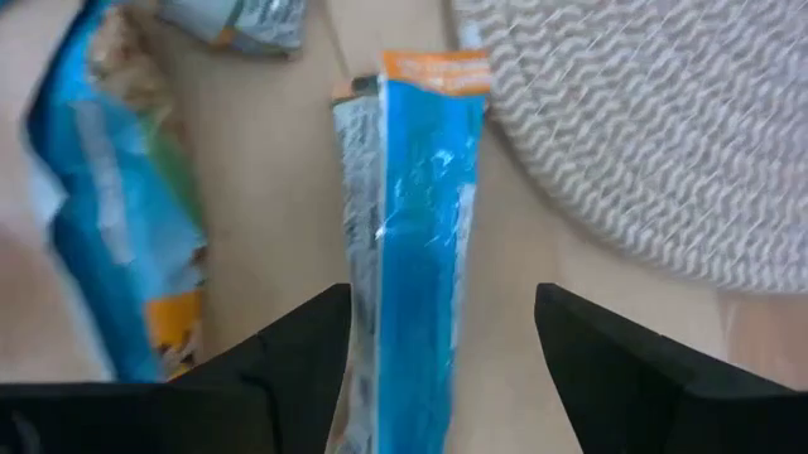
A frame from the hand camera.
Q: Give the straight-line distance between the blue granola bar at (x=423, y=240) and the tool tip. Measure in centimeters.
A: 2.4 centimeters
